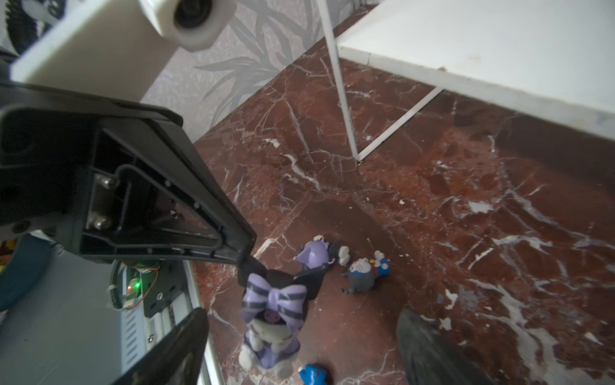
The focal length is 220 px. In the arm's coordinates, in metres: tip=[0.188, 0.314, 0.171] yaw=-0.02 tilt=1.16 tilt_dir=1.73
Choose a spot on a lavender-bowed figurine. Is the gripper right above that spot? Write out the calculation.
Lavender-bowed figurine: pixel (278, 294)
Where the gripper would land: (302, 320)
Error right in the image: about -0.010 m
Error up in the image: about 0.010 m
Image right, in the arm's axes = (cos(yaw), sin(yaw)) = (cos(-0.02), sin(-0.02)) = (1.000, -0.020)
Image up, in the arm's axes = (-sin(yaw), cos(yaw)) = (0.020, 1.000)
Move = error right * image right + error up * image up = -0.010 * (1.000, -0.020) + 0.010 * (0.020, 1.000) = (-0.010, 0.010) m
Goal = tip + move = (0.188, 0.314) + (-0.010, 0.010) = (0.178, 0.324) m
Length of the move = sqrt((-0.010)^2 + 0.010^2) = 0.014 m
Lined up (within 0.02 m)? 0.014 < 0.02, so yes
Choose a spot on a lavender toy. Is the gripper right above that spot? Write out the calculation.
Lavender toy: pixel (317, 254)
Where the gripper would land: (302, 320)
Error right in the image: about -0.029 m (as if seen from straight overhead; perspective puts the point's pixel right of the landing spot)
Error up in the image: about 0.081 m
Image right, in the arm's axes = (cos(yaw), sin(yaw)) = (cos(-0.02), sin(-0.02)) = (1.000, -0.020)
Image up, in the arm's axes = (-sin(yaw), cos(yaw)) = (0.020, 1.000)
Move = error right * image right + error up * image up = -0.029 * (1.000, -0.020) + 0.081 * (0.020, 1.000) = (-0.027, 0.082) m
Goal = tip + move = (0.188, 0.314) + (-0.027, 0.082) = (0.161, 0.396) m
Length of the move = sqrt((-0.027)^2 + 0.082^2) = 0.086 m
Lined up (within 0.02 m)? 0.086 >= 0.02, so no
